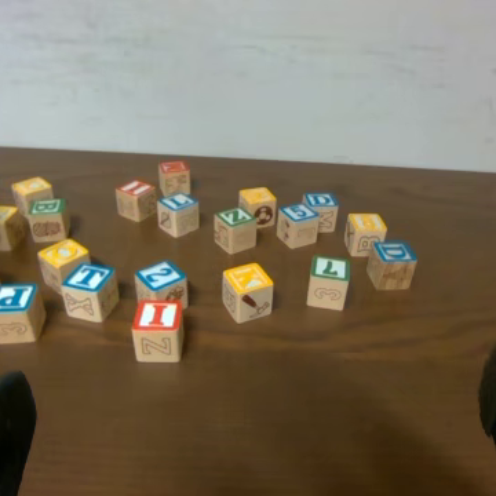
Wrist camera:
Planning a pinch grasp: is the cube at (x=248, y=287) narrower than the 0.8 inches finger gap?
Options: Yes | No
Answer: No
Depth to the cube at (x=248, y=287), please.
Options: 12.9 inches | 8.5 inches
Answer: 12.9 inches
